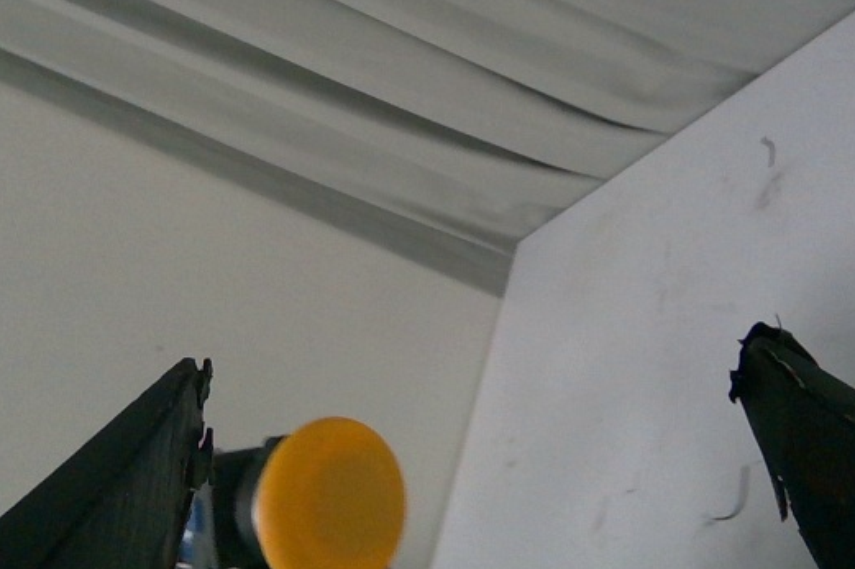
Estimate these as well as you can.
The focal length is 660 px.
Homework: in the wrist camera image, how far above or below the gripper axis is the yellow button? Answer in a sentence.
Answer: To bring the jaws onto the yellow button vertically in the wrist view, the gripper should travel 3.1 inches down.
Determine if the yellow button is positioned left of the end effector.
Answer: Yes.
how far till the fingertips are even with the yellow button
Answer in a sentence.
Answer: Depth-wise, along the approach, the yellow button lies in front of the fingers by 0.7 inches.
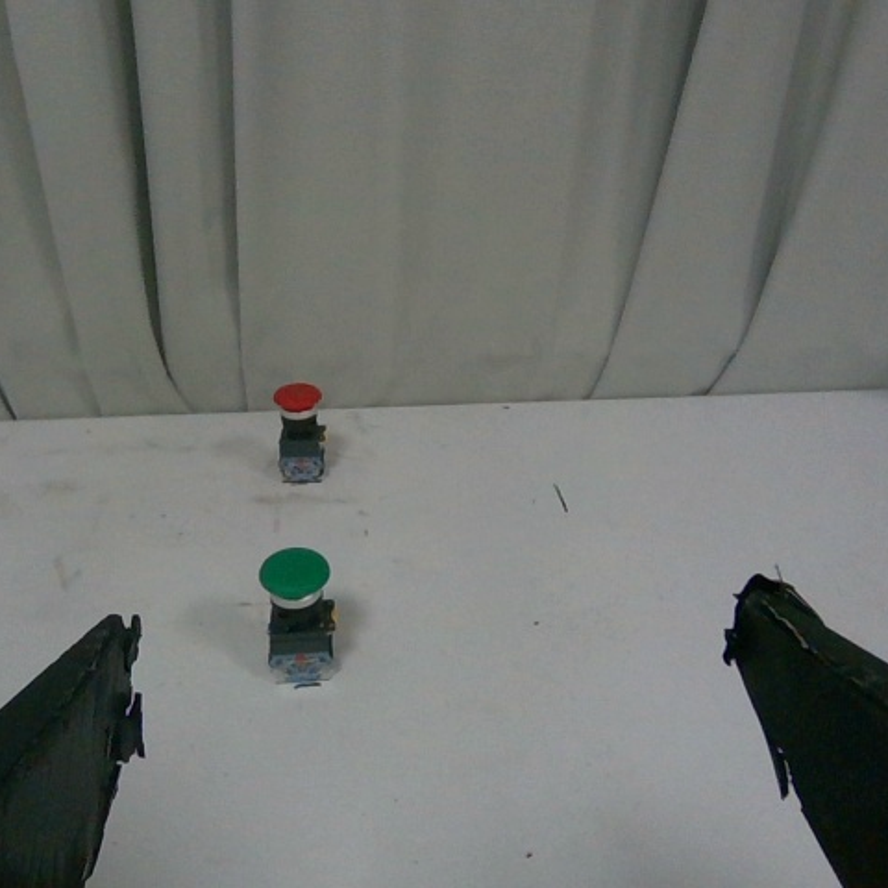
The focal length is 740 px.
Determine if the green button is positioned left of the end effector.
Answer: Yes.
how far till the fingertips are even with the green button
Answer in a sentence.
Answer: Depth-wise, along the approach, the green button lies in front of the fingers by 9.2 inches.
